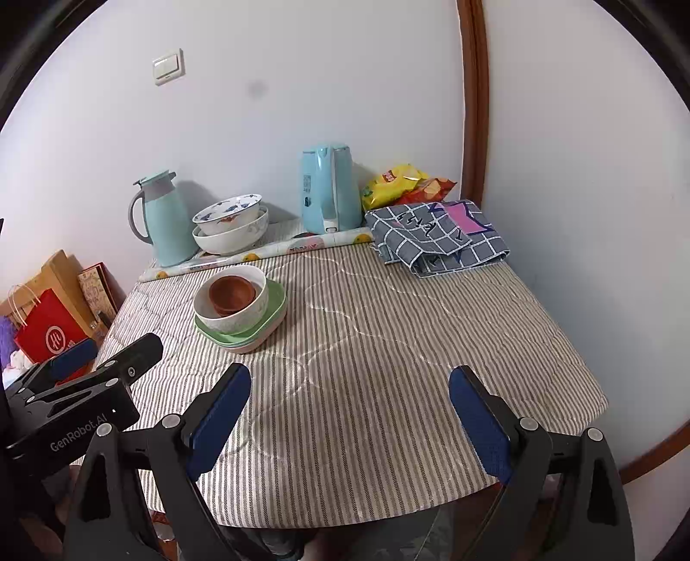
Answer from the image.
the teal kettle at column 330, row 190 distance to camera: 0.481 meters
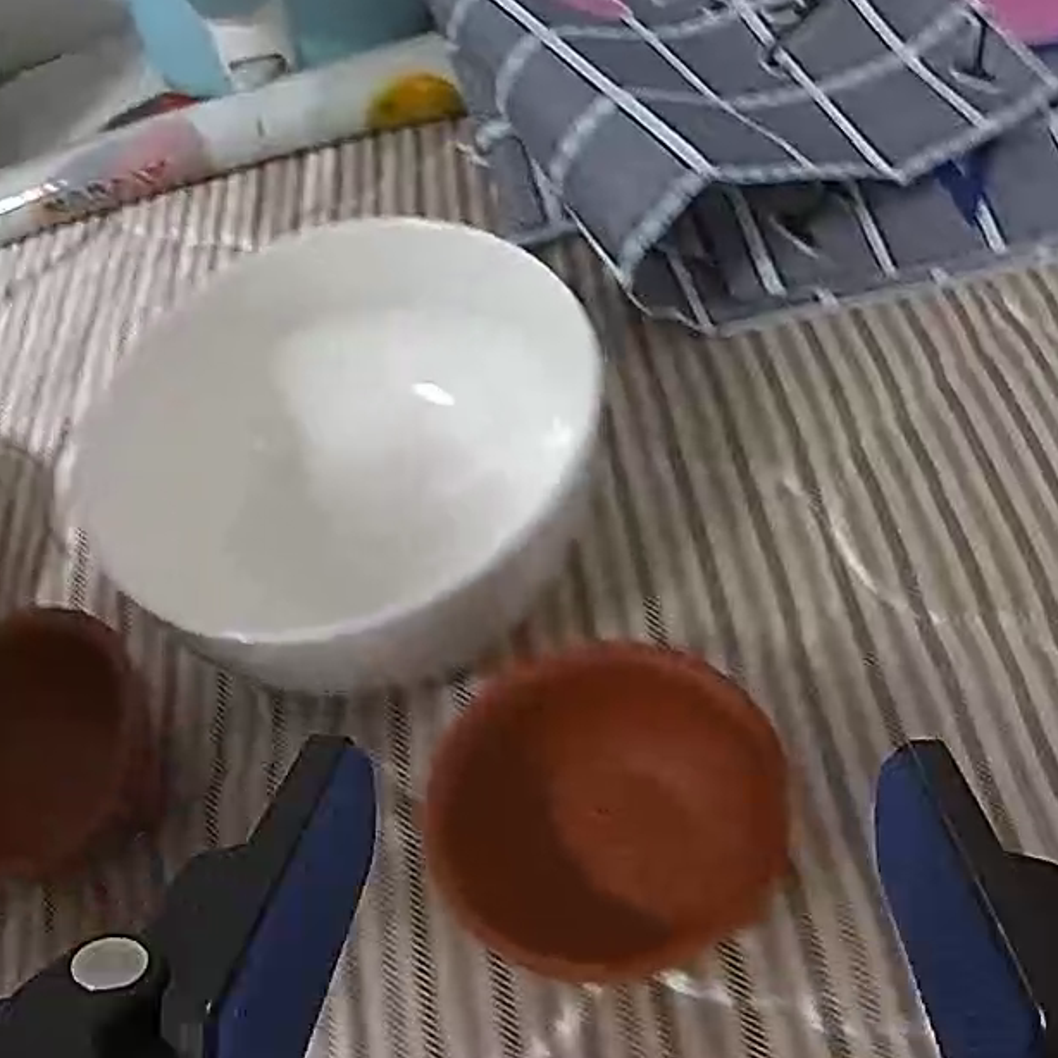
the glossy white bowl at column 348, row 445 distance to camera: 0.266 meters
